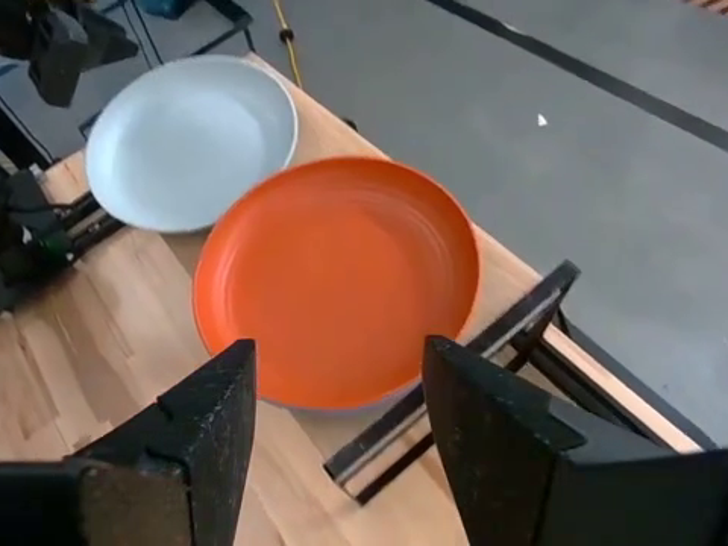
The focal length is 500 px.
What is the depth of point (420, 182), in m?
0.36
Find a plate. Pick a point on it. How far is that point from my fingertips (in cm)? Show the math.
Where the fingertips would meet: at (342, 359), depth ≈ 10.9 cm
Plate: at (196, 129), depth ≈ 46.8 cm
Ahead = object depth - fingertip depth = 46.8 - 10.9 = 35.9 cm
Right of the fingertips ≈ -10.4 cm
Down from the fingertips ≈ -15.6 cm
Distance = √(ahead² + right² + down²) = √(35.9² + (-10.4)² + (-15.6)²) = 40.5 cm
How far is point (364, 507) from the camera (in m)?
0.43
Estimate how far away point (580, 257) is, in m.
1.42
